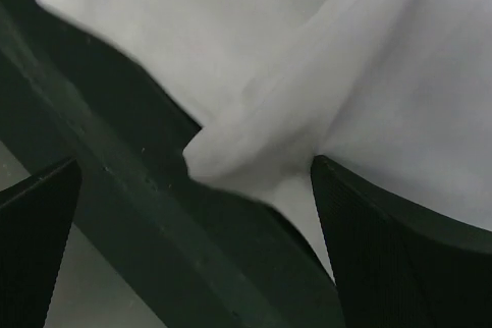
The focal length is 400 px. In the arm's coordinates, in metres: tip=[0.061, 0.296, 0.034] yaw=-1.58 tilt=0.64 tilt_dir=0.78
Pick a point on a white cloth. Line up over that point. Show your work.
White cloth: at (336, 12)
Spot straight below the gripper: (206, 152)
Offset right in the picture: about 0.042 m
Offset up in the picture: about 0.056 m
Picture right, in the arm's axes = (cos(yaw), sin(yaw)) = (cos(-1.58), sin(-1.58)) = (-0.009, -1.000)
Picture up, in the arm's axes = (-sin(yaw), cos(yaw)) = (1.000, -0.009)
Move = offset right * picture right + offset up * picture up = 0.042 * (-0.009, -1.000) + 0.056 * (1.000, -0.009) = (0.056, -0.043) m
Goal = tip + move = (0.061, 0.296) + (0.056, -0.043) = (0.117, 0.253) m
Length of the move = sqrt(0.056^2 + (-0.043)^2) = 0.071 m
Lined up to begin with (within 0.02 m)? 0.071 >= 0.02, so no
